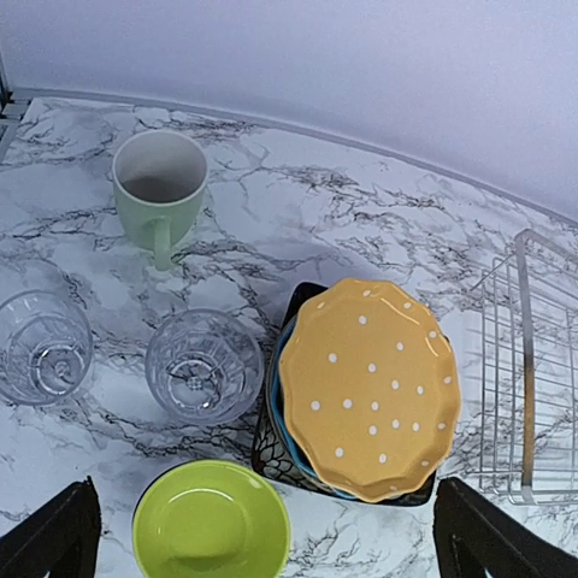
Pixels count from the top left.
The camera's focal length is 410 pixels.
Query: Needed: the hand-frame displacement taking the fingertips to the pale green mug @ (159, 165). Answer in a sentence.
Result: Shift 9.5 centimeters to the left, 5.4 centimeters up and 30.4 centimeters forward.
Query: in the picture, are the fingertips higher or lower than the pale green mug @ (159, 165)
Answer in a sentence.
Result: The fingertips are lower in the picture.
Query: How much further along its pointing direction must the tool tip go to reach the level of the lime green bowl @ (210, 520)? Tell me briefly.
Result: 12.5 centimeters forward.
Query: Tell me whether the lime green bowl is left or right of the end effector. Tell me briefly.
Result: From what I can see, left.
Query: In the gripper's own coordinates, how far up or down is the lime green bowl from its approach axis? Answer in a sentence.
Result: Go 18.7 centimeters down.
